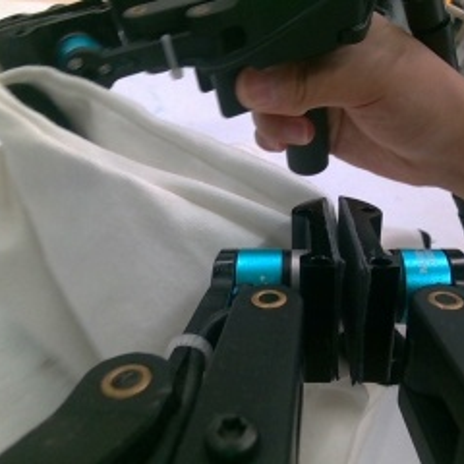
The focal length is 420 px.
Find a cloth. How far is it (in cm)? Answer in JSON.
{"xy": [89, 219], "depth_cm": 11.2}
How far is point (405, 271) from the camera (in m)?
0.087
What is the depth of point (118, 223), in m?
0.111
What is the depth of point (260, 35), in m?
0.140
